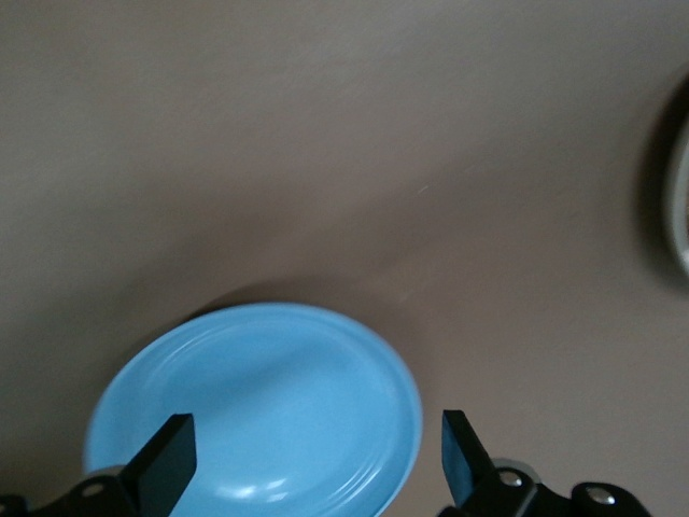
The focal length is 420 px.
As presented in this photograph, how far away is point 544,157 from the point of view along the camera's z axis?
273 mm

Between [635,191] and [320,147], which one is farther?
[635,191]

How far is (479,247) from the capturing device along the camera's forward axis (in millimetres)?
281

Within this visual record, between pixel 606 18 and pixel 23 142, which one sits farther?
pixel 606 18

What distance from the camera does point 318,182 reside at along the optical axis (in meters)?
0.245

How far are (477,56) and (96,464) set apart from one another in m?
0.329

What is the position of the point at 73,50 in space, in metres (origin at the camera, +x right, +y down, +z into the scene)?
(-0.133, -0.103, 0.201)

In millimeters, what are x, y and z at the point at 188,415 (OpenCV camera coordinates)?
(-56, 53, 146)

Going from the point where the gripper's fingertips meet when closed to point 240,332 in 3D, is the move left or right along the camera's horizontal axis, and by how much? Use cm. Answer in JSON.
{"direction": "left", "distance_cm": 5.3}

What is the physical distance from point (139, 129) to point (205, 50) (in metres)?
0.054

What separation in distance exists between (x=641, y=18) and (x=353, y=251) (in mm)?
233

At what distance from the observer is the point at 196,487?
273 millimetres

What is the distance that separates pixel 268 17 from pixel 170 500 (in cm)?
22.0

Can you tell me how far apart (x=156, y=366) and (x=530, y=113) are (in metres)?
0.274

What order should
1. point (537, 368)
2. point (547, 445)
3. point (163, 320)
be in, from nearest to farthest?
point (163, 320)
point (537, 368)
point (547, 445)

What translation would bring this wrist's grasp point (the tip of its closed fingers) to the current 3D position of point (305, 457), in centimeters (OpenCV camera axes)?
(-1.9, 7.2, 12.2)

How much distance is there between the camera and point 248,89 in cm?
22.3

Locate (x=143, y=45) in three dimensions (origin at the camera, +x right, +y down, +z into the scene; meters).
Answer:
(-0.102, -0.109, 0.207)

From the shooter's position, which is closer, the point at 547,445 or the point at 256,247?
the point at 256,247

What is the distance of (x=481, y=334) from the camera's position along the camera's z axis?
0.990ft

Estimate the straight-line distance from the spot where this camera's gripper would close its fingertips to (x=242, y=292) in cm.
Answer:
11.3

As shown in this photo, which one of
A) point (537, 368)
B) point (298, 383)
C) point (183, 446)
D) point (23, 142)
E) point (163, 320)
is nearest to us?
point (183, 446)

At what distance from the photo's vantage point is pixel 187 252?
23.9 cm

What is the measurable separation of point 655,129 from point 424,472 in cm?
30.1

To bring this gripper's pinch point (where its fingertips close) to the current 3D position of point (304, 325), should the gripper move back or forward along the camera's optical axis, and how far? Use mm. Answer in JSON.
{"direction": "forward", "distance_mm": 86}

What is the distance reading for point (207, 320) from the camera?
0.759ft

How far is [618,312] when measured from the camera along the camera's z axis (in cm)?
32.5
